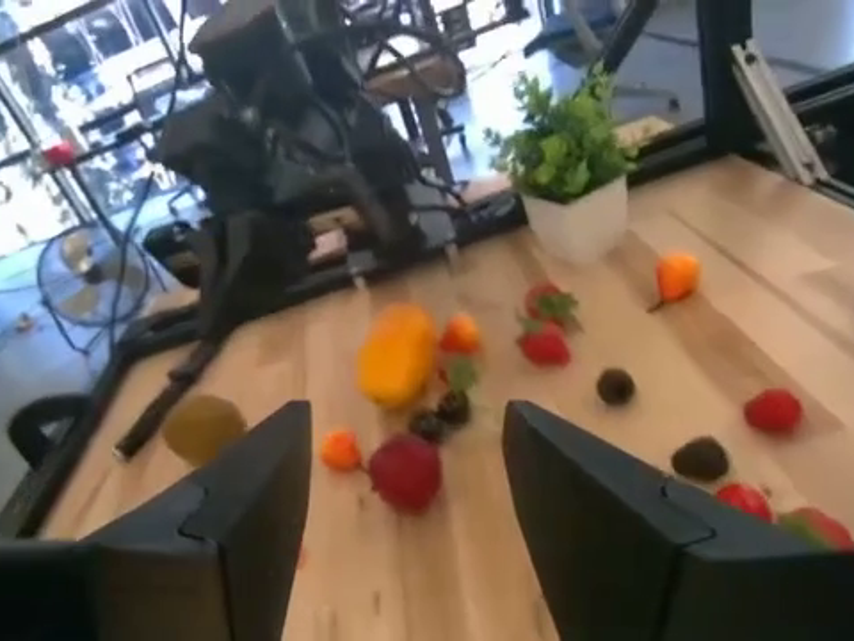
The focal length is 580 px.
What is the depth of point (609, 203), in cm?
49.4
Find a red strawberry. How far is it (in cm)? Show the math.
Pixel: (774, 412)
Edges: (773, 389), (773, 433)
Apparent size = 433 - 389 = 44 px
True size ≈ 2.4 cm
Distance = focal length · true size / apparent size = 580 · 2.4 / 44 = 31.6 cm
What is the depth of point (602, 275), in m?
0.50
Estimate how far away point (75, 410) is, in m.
0.61
